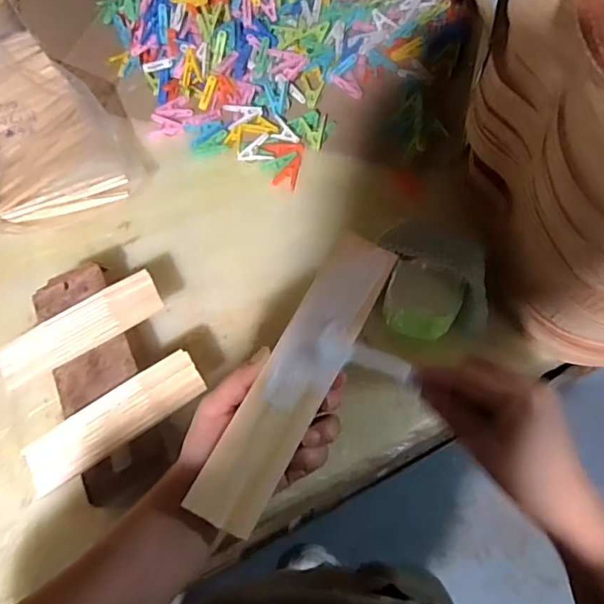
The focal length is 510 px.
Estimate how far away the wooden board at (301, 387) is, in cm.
39.4
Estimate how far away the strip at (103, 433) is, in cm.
51.0
